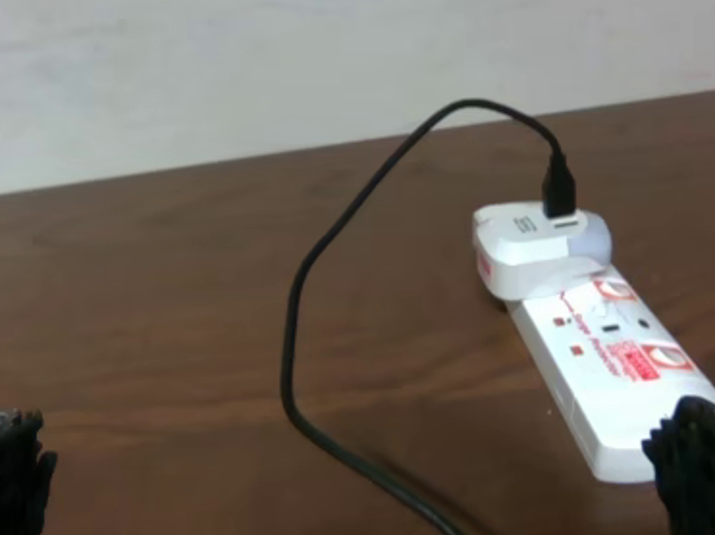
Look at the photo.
Of the spot at 714,131 and the spot at 423,399, the one in front from the camera's view is the spot at 423,399.
When the spot at 388,106 and the spot at 565,353 are compared by distance to the camera, the closer is the spot at 565,353.
Along the camera's viewing axis, the spot at 394,383 is 33.4 centimetres out.
The z-distance from the camera to the spot at 467,241 is 43.4 centimetres.
From where the picture was taken, the spot at 417,330 is about 36.6 centimetres away.
